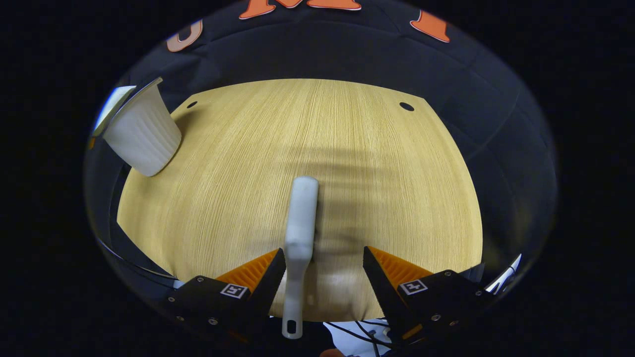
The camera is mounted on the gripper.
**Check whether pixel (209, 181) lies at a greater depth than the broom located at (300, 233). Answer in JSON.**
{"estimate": true}

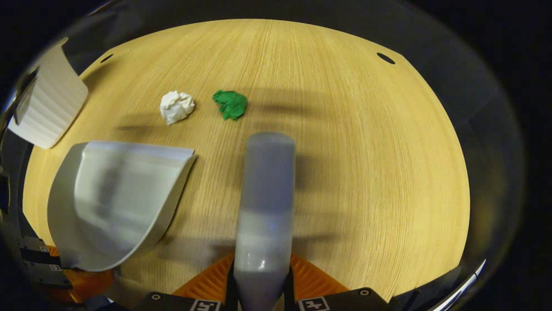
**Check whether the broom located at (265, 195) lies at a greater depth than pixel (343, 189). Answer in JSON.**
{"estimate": false}

